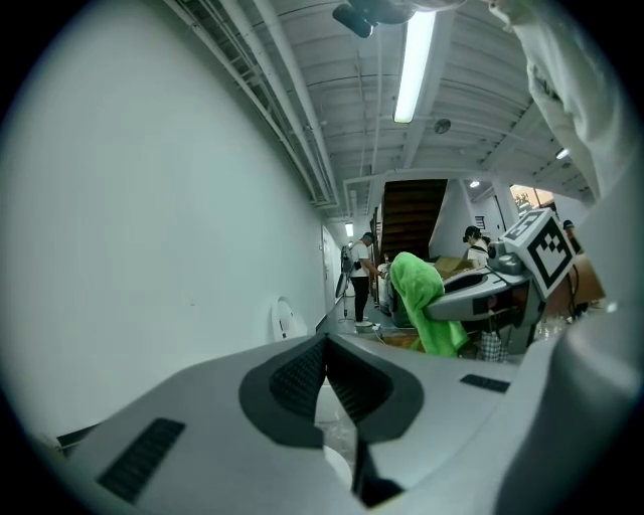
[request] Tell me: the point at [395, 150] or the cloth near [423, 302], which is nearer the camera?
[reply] The cloth near [423, 302] is nearer the lens.
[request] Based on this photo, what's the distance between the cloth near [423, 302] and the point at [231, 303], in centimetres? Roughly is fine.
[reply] About 86 centimetres.
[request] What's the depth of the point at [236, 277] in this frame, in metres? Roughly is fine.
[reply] That's 0.81 metres.
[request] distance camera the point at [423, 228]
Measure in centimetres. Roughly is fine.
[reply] The point at [423, 228] sits about 287 centimetres away.
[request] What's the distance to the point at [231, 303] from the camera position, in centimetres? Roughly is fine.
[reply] Estimated at 74 centimetres.
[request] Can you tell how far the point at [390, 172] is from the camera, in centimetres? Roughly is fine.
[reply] Somewhere near 192 centimetres.
